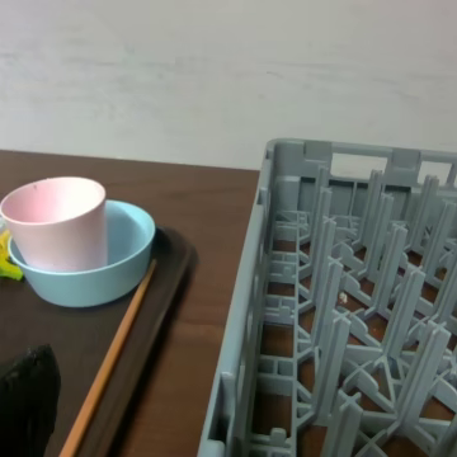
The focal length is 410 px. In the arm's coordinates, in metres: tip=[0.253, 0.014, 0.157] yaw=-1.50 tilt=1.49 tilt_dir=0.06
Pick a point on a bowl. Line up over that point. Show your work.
Bowl: at (74, 290)
Going straight down, the gripper lands: below the picture
Offset right in the picture ~ -0.138 m
Offset up in the picture ~ 0.192 m
Picture right, in the arm's axes = (cos(yaw), sin(yaw)) = (cos(-1.50), sin(-1.50)) = (0.071, -0.997)
Picture up, in the arm's axes = (-sin(yaw), cos(yaw)) = (0.997, 0.071)
Move = offset right * picture right + offset up * picture up = -0.138 * (0.071, -0.997) + 0.192 * (0.997, 0.071) = (0.182, 0.151) m
Target = tip + move = (0.253, 0.014) + (0.182, 0.151) = (0.435, 0.165) m
Length of the move = sqrt(0.182**2 + 0.151**2) = 0.236 m
Lined up already (within 0.02 m)? 0.236 >= 0.02, so no
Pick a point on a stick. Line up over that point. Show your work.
Stick: at (99, 382)
Going straight down, the gripper lands: below the picture
Offset right in the picture ~ -0.099 m
Offset up in the picture ~ 0.124 m
Picture right, in the arm's axes = (cos(yaw), sin(yaw)) = (cos(-1.50), sin(-1.50)) = (0.071, -0.997)
Picture up, in the arm's axes = (-sin(yaw), cos(yaw)) = (0.997, 0.071)
Move = offset right * picture right + offset up * picture up = -0.099 * (0.071, -0.997) + 0.124 * (0.997, 0.071) = (0.117, 0.108) m
Target = tip + move = (0.253, 0.014) + (0.117, 0.108) = (0.370, 0.122) m
Length of the move = sqrt(0.117**2 + 0.108**2) = 0.159 m
Lined up already (within 0.02 m)? 0.159 >= 0.02, so no
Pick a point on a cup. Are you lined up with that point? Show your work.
Cup: at (51, 211)
Going straight down, the gripper lands: below the picture
Offset right in the picture ~ -0.168 m
Offset up in the picture ~ 0.243 m
Picture right, in the arm's axes = (cos(yaw), sin(yaw)) = (cos(-1.50), sin(-1.50)) = (0.071, -0.997)
Picture up, in the arm's axes = (-sin(yaw), cos(yaw)) = (0.997, 0.071)
Move = offset right * picture right + offset up * picture up = -0.168 * (0.071, -0.997) + 0.243 * (0.997, 0.071) = (0.230, 0.185) m
Target = tip + move = (0.253, 0.014) + (0.230, 0.185) = (0.483, 0.199) m
Length of the move = sqrt(0.230**2 + 0.185**2) = 0.295 m
Lined up (within 0.02 m)? 0.295 >= 0.02, so no
